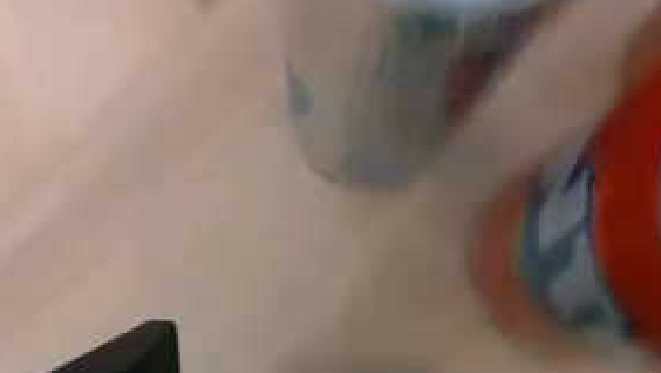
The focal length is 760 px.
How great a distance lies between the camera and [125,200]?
0.23m

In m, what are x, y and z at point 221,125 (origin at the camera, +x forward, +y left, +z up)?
(0.234, 0.033, 0.018)

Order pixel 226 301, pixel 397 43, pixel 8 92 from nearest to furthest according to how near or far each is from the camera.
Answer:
pixel 397 43 → pixel 226 301 → pixel 8 92

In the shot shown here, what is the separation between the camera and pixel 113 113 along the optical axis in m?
0.23

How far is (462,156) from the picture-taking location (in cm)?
23.2

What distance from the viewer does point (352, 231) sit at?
0.23 m

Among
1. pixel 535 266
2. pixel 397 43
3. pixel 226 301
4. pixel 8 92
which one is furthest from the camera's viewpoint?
pixel 8 92

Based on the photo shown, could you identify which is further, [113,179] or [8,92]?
[8,92]

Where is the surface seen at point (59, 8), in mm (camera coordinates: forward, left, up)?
(289, 100, 66)

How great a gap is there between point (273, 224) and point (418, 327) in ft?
0.17

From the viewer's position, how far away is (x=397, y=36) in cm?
11.4

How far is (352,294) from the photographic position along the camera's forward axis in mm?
224

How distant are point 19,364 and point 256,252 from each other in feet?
0.25

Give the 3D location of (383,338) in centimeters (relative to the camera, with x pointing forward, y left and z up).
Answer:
(22.2, -1.6, -4.5)

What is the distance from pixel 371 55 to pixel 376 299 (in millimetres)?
114

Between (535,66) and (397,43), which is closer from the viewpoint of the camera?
(397,43)

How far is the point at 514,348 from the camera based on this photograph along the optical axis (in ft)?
0.73

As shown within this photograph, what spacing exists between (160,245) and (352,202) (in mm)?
58

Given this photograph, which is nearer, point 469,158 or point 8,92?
point 469,158

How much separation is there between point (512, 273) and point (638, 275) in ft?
0.22

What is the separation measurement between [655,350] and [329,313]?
0.12 meters

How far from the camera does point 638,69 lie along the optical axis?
0.23 meters

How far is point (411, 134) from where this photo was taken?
0.543 feet
